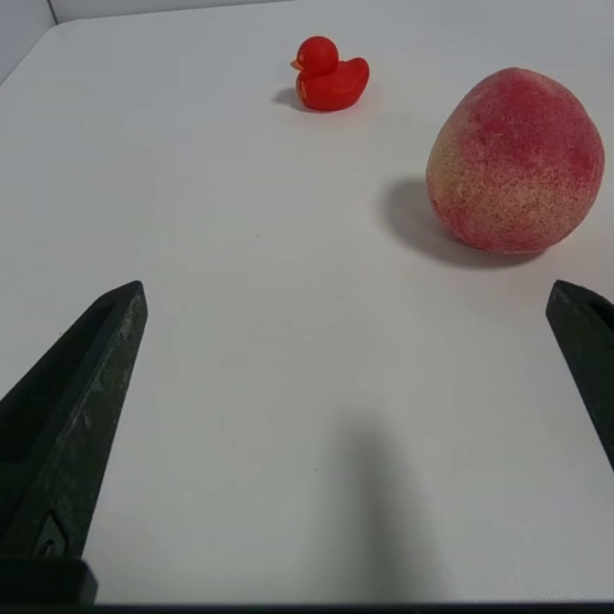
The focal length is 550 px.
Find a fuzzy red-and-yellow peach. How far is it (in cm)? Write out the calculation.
Location: (514, 162)
Opposite edges: (464, 243), (570, 91)
Size in pixels = √((570 - 464)² + (243 - 91)²) = 185 px
Actual size ≈ 7.6 cm
Depth = focal length × actual size / size in pixels = 550 × 7.6 / 185 = 22.6 cm
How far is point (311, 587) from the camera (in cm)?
16.8
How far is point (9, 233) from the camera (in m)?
0.31
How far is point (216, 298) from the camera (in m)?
0.26
